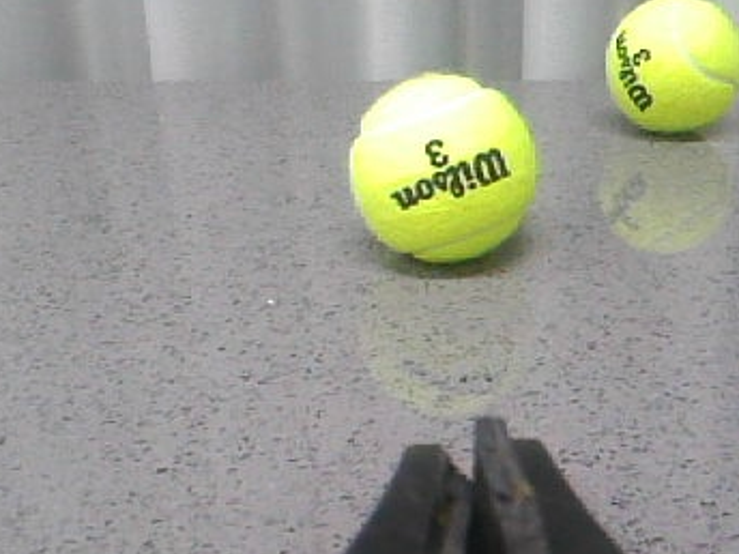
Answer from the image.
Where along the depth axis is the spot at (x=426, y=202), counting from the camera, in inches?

14.2 inches

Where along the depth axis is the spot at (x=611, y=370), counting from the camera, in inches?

12.2 inches

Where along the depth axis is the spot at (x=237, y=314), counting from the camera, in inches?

14.2 inches

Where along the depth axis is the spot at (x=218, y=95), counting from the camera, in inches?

25.4 inches

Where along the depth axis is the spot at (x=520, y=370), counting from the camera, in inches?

12.4 inches

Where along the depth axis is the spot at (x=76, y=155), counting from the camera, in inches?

21.2 inches

